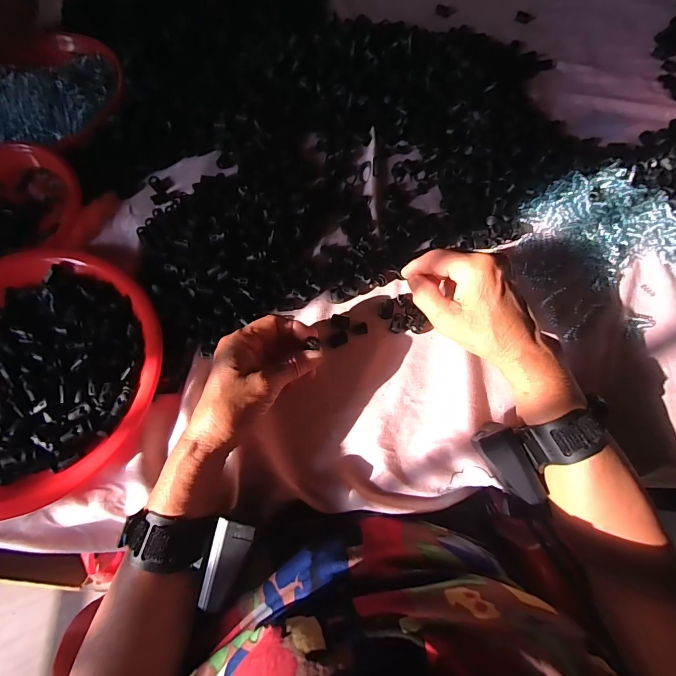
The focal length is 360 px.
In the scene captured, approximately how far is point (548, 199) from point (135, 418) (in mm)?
504

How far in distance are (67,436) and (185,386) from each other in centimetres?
10.6

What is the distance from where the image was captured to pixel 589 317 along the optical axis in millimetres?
386

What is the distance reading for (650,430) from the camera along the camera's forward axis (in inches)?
13.85

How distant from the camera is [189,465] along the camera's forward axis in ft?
0.870

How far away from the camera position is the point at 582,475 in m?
0.288

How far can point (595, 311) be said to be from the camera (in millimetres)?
386

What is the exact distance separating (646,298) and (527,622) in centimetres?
35.4

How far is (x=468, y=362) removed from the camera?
366mm

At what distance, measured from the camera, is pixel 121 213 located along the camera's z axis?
432 mm

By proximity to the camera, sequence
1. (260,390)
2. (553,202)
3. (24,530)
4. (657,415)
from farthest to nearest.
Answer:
(553,202)
(657,415)
(24,530)
(260,390)

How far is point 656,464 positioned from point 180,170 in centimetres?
61.3

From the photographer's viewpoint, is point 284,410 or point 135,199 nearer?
point 284,410

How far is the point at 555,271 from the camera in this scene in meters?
0.403

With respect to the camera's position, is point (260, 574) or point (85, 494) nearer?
point (260, 574)

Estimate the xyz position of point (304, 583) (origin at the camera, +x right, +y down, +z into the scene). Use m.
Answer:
(-0.026, 0.188, 0.277)

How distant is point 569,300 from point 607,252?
72 mm

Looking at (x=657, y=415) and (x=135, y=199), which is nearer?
(x=657, y=415)

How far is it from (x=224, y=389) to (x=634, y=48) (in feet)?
2.416

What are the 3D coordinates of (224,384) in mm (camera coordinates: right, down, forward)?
(-89, 36, 282)

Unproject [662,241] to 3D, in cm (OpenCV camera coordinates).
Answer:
(36.9, -11.0, 40.9)

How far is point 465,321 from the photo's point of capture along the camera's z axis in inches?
11.77

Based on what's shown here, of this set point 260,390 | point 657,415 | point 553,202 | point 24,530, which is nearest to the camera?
point 260,390
